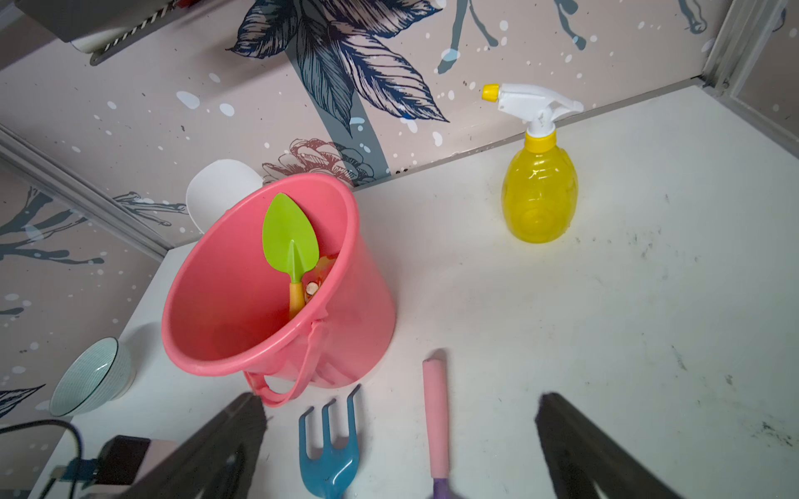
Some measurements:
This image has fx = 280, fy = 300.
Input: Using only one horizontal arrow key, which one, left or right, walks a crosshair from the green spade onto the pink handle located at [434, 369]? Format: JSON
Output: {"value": "right"}
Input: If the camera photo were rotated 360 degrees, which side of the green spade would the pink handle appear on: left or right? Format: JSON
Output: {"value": "right"}
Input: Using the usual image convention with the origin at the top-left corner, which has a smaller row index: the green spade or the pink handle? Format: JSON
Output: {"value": "the green spade"}
